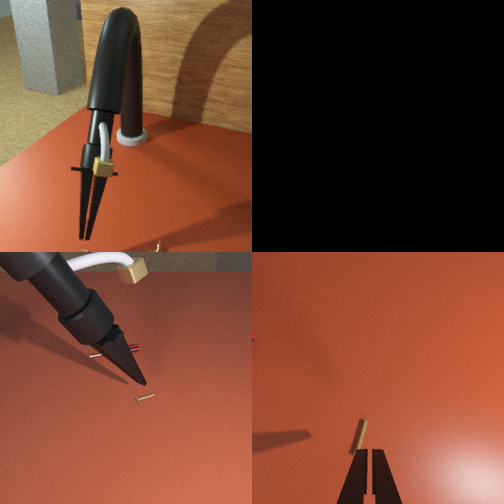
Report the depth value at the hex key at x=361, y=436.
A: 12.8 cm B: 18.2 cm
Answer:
B: 18.2 cm
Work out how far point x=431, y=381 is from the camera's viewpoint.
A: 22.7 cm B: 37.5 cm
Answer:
A: 22.7 cm
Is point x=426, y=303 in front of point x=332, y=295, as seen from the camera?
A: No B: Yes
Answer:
A: No
